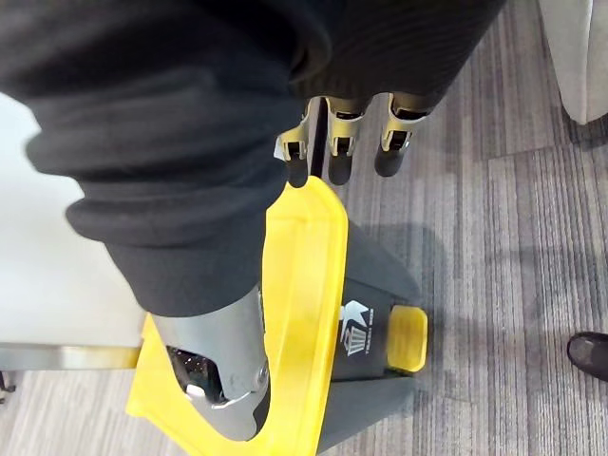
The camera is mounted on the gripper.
how far away is the surface at 503,395 from the camera in this shot
Use inches. Roughly is fine. Reply in plain English.
The range from the camera to the surface at 503,395 is 19 inches.

The surface at 178,362 or the surface at 485,317, which one's closer? Reply in plain English.
Looking at the surface at 485,317 and the surface at 178,362, the camera sits closer to the surface at 178,362.

Find the distance between the surface at 313,264 and the camera. Use inches. Roughly is fine. Reply in plain English.
Along the camera's viewing axis, the surface at 313,264 is 11 inches out.

Guess how far the surface at 443,240 is from the lens. Use inches. Roughly is fine. Reply in plain English.
Measured from the camera, the surface at 443,240 is 24 inches away.

